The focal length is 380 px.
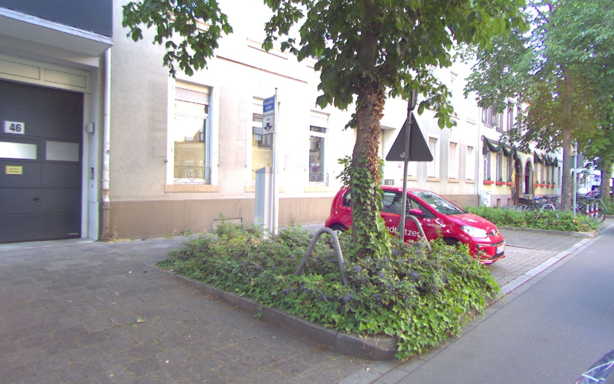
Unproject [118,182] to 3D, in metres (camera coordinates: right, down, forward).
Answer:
(-4.07, -0.21, 8.00)

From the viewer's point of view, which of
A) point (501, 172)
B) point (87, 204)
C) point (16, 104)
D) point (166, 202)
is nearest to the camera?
point (16, 104)

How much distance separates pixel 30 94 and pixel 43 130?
71 centimetres

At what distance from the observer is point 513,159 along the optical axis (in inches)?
1148

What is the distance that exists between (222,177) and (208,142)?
0.96 m

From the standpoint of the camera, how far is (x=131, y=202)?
816cm

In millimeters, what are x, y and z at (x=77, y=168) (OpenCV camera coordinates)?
(-4946, -490, 7972)

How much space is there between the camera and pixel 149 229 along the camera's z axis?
8439 mm

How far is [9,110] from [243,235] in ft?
17.3

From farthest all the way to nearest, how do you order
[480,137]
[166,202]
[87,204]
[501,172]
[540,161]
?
[540,161], [501,172], [480,137], [166,202], [87,204]

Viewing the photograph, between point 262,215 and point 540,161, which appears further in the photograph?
point 540,161

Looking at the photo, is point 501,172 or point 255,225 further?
point 501,172

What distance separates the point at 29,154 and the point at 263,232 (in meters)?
4.90

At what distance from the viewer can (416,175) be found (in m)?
17.7

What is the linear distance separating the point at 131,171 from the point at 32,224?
2.10 meters

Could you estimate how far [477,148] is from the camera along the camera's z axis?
2337 centimetres

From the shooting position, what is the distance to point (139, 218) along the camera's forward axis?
27.2ft

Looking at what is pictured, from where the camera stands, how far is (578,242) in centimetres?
1102

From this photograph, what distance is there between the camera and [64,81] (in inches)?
299

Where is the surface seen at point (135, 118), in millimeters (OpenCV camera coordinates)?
(-3811, -1550, 8210)

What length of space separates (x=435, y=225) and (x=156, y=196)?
6.04 meters

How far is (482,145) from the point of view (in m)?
23.8

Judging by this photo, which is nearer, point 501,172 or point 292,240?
point 292,240
